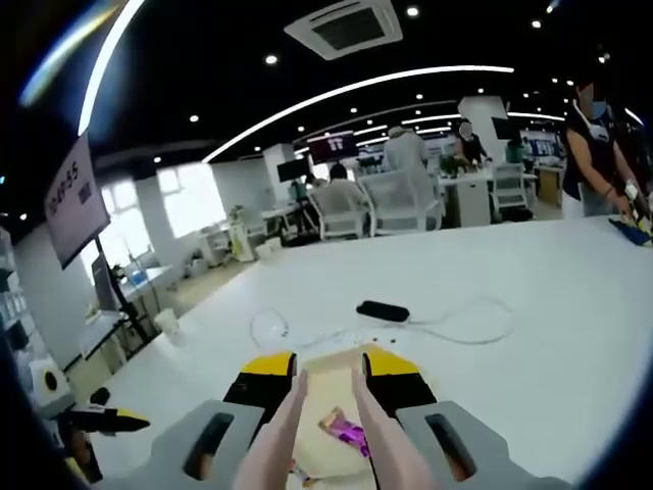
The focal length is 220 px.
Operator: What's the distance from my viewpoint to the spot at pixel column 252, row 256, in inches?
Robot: About 145 in.
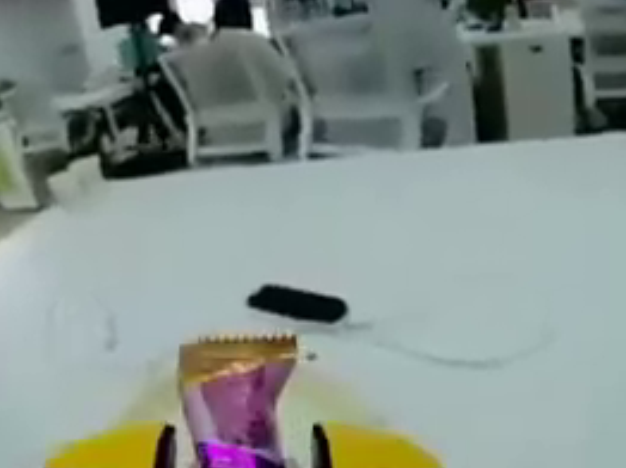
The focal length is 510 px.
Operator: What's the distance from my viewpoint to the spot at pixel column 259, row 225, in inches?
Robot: About 30 in.
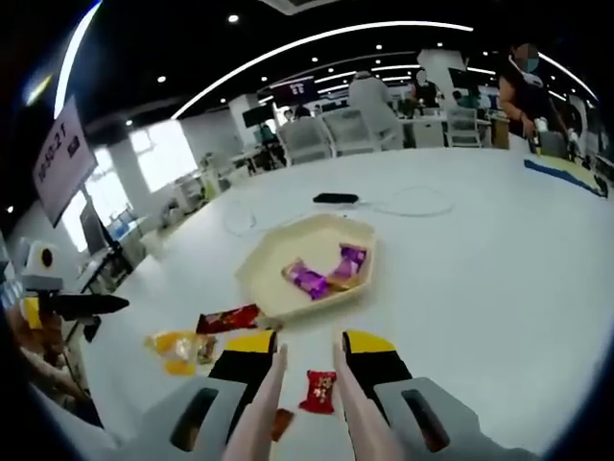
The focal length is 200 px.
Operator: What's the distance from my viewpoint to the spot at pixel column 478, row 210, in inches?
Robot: About 11 in.
